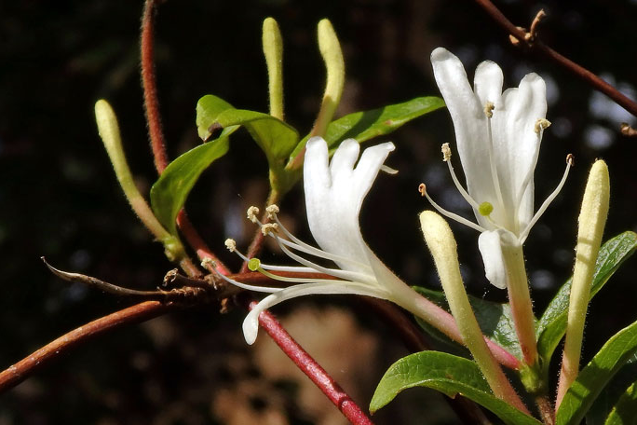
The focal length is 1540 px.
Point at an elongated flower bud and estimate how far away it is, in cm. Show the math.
Position in the image: (583, 270)
Edges: (556, 404), (601, 162)
Size in the image = √((601 − 556)² + (404 − 162)²) = 246 px
Real size ≈ 3.5 cm
Depth = focal length × real size / size in the image = 1540 × 3.5 / 246 = 21.9 cm
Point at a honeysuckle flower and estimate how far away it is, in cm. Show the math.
Position in the image: (494, 153)
Edges: (482, 63), (505, 284)
Size in the image = √((505 − 482)² + (284 − 63)²) = 222 px
Real size ≈ 3.3 cm
Depth = focal length × real size / size in the image = 1540 × 3.3 / 222 = 22.9 cm
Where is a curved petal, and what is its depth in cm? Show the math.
Position in the image: (466, 123)
Edges: (443, 47), (488, 200)
Size in the image = √((488 − 443)² + (200 − 47)²) = 159 px
Real size ≈ 2.3 cm
Depth = focal length × real size / size in the image = 1540 × 2.3 / 159 = 22.3 cm
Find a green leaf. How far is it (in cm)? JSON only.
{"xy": [455, 384], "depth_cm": 20.9}
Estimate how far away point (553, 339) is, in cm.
22.9
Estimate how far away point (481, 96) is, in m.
0.228
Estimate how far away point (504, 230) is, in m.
0.221
